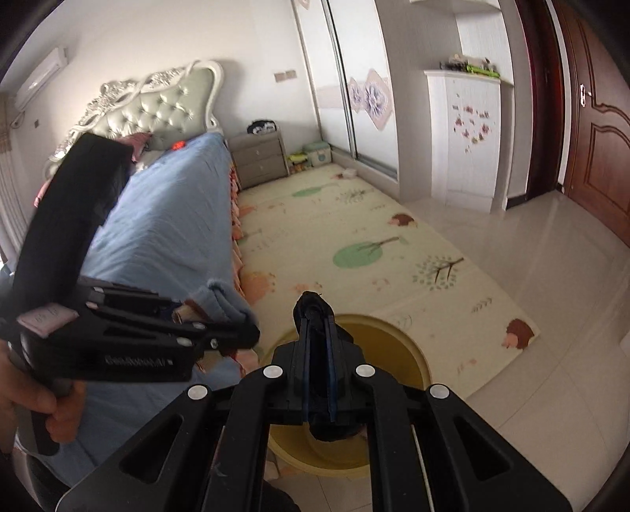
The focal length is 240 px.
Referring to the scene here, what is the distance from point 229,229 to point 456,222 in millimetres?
1020

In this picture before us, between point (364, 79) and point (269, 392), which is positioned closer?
point (269, 392)

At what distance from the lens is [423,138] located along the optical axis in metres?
1.047

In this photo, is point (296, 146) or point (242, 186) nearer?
point (242, 186)

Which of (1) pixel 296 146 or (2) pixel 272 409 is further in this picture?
(1) pixel 296 146

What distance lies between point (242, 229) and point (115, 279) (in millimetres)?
1109

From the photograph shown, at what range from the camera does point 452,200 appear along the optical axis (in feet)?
3.745

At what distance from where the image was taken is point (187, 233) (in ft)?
1.454

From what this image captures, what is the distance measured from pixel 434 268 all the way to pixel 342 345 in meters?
0.847

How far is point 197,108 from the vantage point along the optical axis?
58.48 inches

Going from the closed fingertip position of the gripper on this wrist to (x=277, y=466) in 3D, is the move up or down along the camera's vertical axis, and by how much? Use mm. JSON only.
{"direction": "down", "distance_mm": 443}

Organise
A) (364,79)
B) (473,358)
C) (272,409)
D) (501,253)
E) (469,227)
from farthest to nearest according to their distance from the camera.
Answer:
1. (364,79)
2. (469,227)
3. (501,253)
4. (473,358)
5. (272,409)

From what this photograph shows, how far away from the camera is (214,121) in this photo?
5.283ft

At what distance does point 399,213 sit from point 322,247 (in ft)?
1.478

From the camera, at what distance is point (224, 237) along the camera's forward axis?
2.368 ft

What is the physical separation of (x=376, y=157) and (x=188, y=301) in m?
1.483

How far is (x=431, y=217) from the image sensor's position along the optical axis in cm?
108.3

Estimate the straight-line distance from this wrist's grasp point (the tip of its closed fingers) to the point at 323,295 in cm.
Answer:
69.7

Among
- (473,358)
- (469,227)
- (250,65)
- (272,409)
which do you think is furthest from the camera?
(250,65)

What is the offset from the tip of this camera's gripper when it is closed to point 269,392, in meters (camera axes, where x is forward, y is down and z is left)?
(-0.060, 0.004, 0.016)

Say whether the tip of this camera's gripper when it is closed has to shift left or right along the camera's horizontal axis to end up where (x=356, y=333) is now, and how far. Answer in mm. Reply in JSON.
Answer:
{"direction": "right", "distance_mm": 79}

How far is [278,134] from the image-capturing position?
161.6 centimetres

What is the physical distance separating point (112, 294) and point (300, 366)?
0.428ft

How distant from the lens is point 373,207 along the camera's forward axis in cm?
122.8

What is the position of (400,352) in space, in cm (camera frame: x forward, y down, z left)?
(37.7, 15.0, -14.8)

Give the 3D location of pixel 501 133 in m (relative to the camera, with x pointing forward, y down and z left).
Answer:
(0.754, -0.622, -0.887)

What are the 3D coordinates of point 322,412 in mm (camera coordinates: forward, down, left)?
(74, 52, -3)
